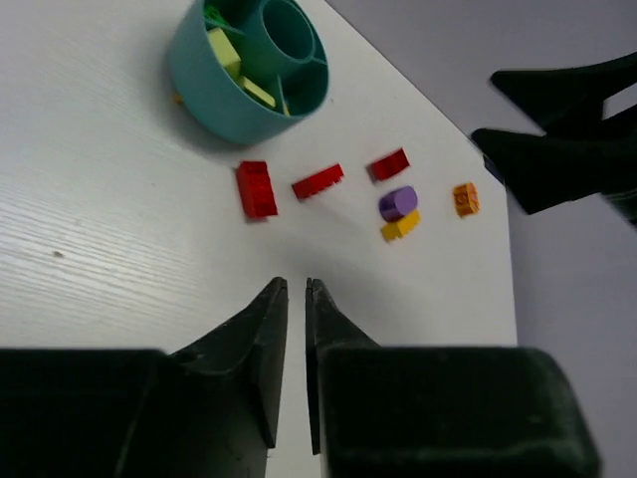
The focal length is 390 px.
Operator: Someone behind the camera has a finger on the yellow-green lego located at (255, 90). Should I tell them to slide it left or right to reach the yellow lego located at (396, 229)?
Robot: right
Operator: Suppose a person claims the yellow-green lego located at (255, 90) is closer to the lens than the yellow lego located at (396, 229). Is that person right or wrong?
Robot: right
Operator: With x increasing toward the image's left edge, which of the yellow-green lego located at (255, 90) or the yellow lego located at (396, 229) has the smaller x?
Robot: the yellow lego
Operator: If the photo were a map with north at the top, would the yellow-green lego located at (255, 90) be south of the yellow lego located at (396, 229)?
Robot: no
